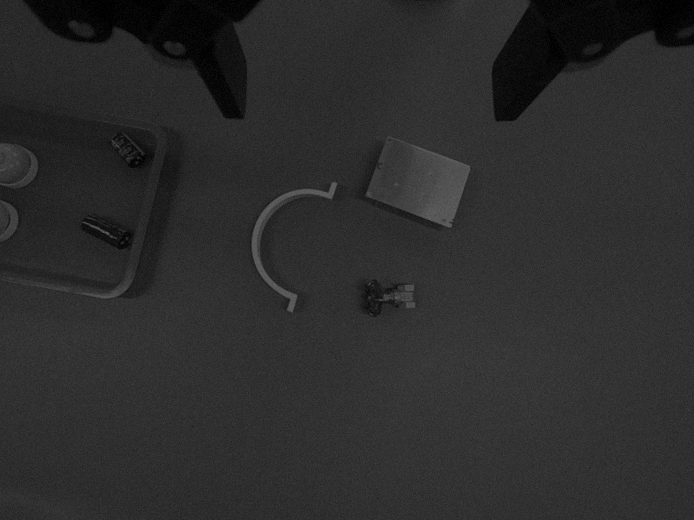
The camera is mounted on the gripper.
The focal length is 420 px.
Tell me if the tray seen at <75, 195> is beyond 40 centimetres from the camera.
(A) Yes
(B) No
A
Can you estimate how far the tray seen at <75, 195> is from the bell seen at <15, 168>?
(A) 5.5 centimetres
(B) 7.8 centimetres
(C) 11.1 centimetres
B
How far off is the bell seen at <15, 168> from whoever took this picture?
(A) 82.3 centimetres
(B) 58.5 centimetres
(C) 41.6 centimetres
B
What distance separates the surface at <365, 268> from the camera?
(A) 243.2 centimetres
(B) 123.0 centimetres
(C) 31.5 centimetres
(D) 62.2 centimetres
D
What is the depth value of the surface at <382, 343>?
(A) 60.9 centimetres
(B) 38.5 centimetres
A
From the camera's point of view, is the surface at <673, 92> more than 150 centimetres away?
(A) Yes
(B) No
B
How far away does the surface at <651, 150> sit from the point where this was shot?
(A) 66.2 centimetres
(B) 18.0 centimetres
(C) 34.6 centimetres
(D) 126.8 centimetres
A
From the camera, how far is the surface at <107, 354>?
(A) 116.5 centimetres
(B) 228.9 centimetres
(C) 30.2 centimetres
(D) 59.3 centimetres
D
